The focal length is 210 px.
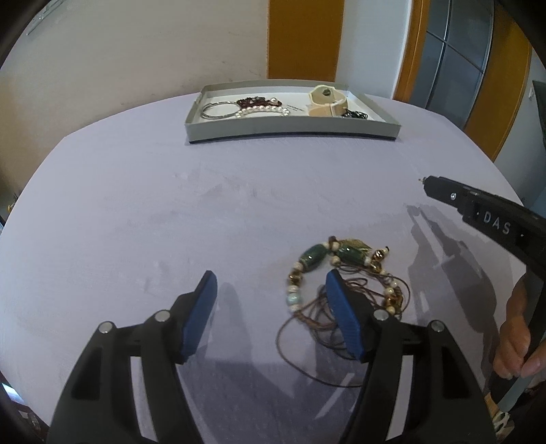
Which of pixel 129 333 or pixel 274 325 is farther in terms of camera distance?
pixel 274 325

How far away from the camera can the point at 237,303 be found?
0.410ft

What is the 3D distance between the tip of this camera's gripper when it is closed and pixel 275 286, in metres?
0.007

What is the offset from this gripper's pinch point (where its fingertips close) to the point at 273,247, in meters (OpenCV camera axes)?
(0.001, -0.017, 0.020)

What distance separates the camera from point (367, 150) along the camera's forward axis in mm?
238

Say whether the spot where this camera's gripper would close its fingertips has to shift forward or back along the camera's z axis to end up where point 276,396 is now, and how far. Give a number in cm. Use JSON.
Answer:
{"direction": "back", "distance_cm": 4.1}

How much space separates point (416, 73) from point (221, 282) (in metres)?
0.686

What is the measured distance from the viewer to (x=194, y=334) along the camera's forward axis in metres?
0.073

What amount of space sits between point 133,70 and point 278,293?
555mm

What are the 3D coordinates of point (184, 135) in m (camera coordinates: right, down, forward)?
(-0.122, -0.122, 0.254)

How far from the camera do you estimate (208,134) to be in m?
0.230

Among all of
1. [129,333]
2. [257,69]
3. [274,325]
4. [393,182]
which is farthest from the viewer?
[257,69]

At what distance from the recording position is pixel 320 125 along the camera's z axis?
24.1cm

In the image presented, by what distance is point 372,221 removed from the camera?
168 mm

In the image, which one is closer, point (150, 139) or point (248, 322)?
point (248, 322)

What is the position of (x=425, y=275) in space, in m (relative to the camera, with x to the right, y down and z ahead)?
(0.125, 0.043, 0.135)

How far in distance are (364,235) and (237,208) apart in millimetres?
107

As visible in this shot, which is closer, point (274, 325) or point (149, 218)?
point (274, 325)

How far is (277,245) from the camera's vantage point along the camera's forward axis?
15.2 centimetres

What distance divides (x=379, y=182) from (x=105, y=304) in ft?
0.915

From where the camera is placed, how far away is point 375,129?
24.9cm

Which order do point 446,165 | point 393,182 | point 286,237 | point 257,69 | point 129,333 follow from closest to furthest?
point 129,333, point 286,237, point 393,182, point 446,165, point 257,69

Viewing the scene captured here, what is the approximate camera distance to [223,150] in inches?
8.91

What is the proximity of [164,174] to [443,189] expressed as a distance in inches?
10.56

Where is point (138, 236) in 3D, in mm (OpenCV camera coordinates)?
(-115, 11, 153)

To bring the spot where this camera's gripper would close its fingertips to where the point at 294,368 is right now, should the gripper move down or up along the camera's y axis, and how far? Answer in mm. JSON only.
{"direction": "down", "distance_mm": 49}

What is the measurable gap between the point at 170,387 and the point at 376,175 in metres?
0.242
